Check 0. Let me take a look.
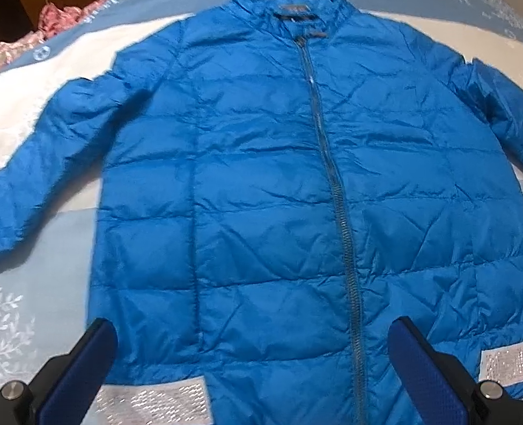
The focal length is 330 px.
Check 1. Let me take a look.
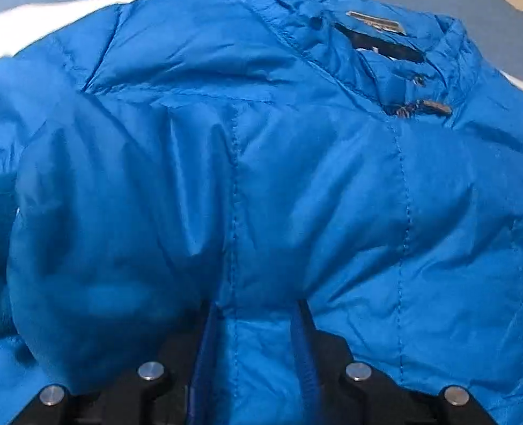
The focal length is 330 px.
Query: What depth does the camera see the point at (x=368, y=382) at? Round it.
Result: 7 cm.
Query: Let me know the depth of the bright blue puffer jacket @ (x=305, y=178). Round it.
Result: 12 cm.
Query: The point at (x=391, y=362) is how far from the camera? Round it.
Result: 11 cm.
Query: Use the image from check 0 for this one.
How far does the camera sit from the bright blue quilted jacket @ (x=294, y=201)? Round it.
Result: 28 cm.
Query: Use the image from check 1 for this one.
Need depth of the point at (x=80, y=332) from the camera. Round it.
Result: 8 cm.
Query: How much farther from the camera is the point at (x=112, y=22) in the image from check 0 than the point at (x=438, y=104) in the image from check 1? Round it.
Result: 30 cm.
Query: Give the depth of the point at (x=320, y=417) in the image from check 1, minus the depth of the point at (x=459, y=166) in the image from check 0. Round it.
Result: -24 cm.
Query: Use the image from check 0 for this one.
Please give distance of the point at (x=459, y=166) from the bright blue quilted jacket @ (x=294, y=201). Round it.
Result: 19 cm.
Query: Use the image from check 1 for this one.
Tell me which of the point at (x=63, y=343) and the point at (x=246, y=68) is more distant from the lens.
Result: The point at (x=246, y=68).
